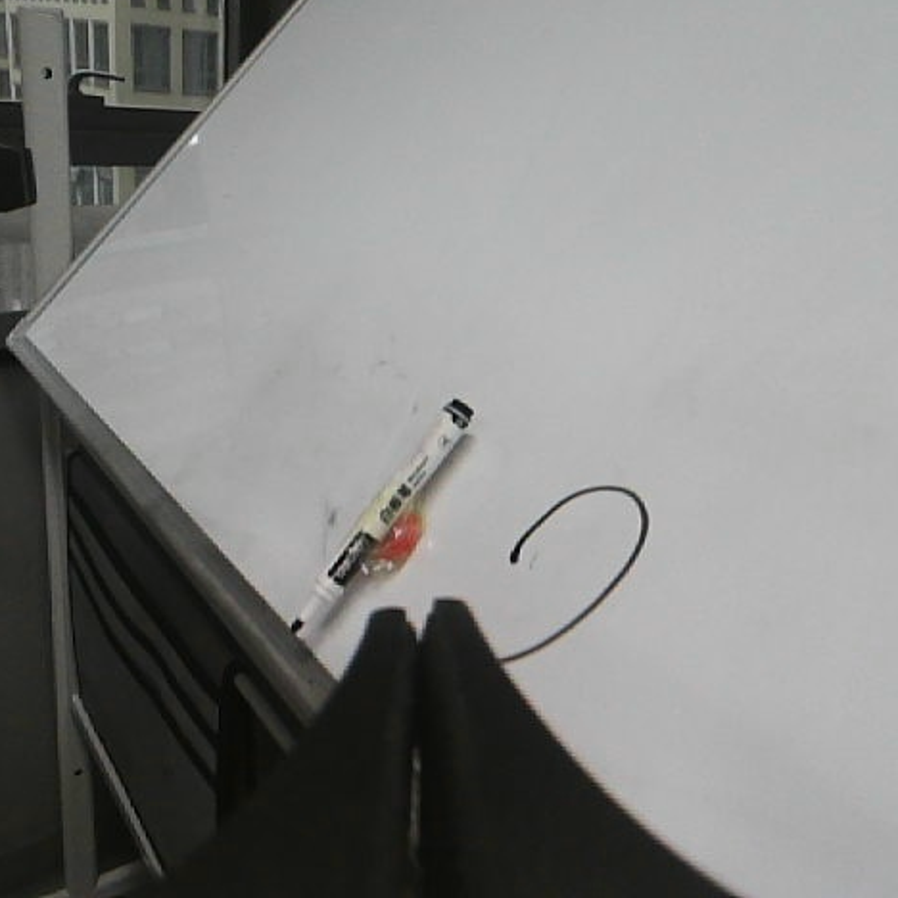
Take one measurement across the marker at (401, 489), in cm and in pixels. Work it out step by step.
Actual size ~ 13.5 cm
Endpoints: (293, 631), (466, 406)
Size in the image = sqrt((466 - 293)**2 + (631 - 406)**2) = 284 px
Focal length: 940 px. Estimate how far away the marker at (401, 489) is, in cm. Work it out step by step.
Distance from the camera = focal length * actual size / size in the image = 940 * 13.5 / 284 = 44.7 cm
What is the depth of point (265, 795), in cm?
7.3
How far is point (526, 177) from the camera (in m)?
0.561
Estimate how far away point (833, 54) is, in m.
0.469
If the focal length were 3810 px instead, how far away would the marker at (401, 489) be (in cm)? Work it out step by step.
Distance from the camera = focal length * actual size / size in the image = 3810 * 13.5 / 284 = 181.1 cm
